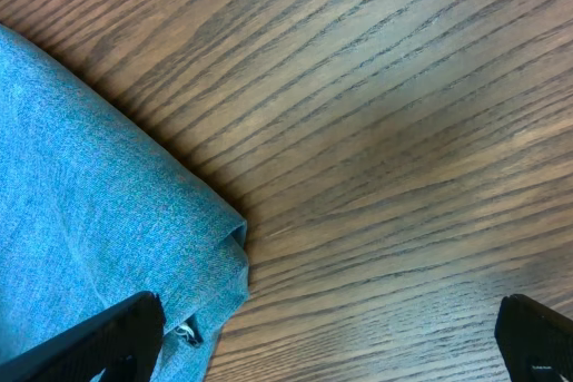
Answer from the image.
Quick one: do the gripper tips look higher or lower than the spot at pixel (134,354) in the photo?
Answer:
higher
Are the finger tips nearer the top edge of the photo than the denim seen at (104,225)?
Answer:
no
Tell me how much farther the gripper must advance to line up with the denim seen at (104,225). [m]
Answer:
0.060 m
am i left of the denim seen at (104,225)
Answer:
no
